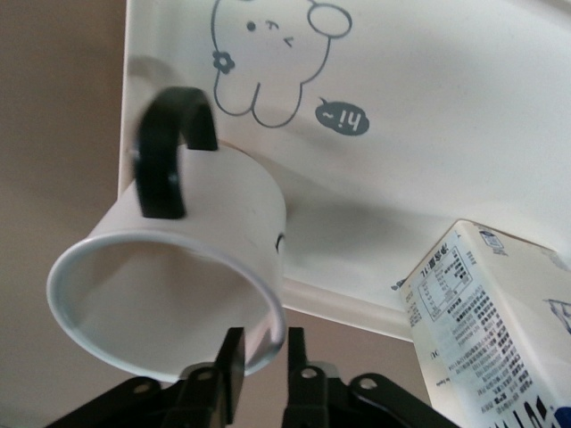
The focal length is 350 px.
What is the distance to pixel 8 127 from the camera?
0.194 m

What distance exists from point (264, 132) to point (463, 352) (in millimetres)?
154

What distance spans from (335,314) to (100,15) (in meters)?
0.229

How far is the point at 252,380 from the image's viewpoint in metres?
0.349

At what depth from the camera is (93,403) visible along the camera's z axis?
10.3cm

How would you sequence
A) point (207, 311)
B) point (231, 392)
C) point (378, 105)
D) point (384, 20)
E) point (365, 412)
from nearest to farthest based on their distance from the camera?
point (365, 412), point (231, 392), point (384, 20), point (378, 105), point (207, 311)

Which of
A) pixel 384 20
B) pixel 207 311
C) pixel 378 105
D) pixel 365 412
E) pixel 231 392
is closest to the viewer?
pixel 365 412

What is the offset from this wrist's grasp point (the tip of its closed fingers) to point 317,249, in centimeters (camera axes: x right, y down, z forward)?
(3.0, -4.1, 6.8)

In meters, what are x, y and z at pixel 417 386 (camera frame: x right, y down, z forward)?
(0.127, 0.167, 0.340)

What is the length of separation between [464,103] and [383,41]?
51 millimetres

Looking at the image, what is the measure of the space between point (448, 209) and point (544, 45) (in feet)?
0.298

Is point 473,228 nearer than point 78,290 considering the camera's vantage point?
No

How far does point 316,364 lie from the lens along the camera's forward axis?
0.415 ft

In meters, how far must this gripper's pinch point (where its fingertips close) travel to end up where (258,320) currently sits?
0.014

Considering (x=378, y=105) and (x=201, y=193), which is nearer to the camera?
(x=201, y=193)

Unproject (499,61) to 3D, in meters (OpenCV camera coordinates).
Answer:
(0.095, -0.071, 0.154)

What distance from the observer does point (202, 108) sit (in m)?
0.148

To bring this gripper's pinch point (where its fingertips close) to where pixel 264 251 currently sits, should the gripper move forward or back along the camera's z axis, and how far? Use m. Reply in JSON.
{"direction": "back", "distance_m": 0.018}

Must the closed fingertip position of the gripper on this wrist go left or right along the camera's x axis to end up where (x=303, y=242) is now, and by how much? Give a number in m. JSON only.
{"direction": "right", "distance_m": 0.021}

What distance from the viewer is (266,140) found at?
7.36 inches

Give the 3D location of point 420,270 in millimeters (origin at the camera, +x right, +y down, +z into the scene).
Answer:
(88, 35, 228)

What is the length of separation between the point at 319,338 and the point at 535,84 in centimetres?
23.4

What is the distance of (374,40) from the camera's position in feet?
0.503

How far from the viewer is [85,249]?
13.1cm

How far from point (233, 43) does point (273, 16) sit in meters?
0.022

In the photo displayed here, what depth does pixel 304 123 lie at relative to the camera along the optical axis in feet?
0.590

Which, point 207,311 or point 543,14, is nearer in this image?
point 543,14
